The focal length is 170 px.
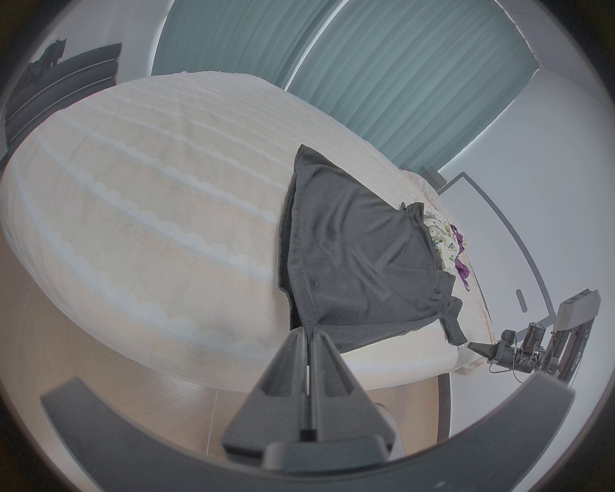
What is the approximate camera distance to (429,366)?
23.5 centimetres

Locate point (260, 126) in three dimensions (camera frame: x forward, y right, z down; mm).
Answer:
(359, -117, -305)

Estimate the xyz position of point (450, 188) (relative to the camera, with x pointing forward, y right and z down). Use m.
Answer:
(1.276, 1.420, -0.573)

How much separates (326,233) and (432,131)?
1936 millimetres

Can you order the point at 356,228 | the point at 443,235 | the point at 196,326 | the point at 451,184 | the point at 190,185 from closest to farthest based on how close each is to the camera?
the point at 196,326 < the point at 190,185 < the point at 356,228 < the point at 443,235 < the point at 451,184

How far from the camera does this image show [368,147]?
3.305 feet

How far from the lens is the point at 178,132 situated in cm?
20.7

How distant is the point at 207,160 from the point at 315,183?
7.60 inches

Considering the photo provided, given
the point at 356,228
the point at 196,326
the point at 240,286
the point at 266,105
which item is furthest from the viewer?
the point at 266,105

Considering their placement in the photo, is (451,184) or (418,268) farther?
(451,184)

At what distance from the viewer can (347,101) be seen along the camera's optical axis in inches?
45.56

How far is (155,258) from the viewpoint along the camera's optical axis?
11.8cm

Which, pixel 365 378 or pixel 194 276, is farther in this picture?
pixel 365 378

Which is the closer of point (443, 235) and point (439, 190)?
point (443, 235)

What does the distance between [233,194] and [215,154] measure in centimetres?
9.5

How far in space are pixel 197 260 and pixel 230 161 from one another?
17.7cm

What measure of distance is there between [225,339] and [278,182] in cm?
23.6

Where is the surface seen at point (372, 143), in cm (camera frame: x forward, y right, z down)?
(143.7, 65.8, -102.4)

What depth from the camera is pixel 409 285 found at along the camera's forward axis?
11.68 inches

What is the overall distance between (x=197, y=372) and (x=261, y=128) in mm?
467

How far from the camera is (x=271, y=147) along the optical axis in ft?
1.05

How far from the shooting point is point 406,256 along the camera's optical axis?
36.2 centimetres

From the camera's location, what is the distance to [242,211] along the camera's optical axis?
0.643ft
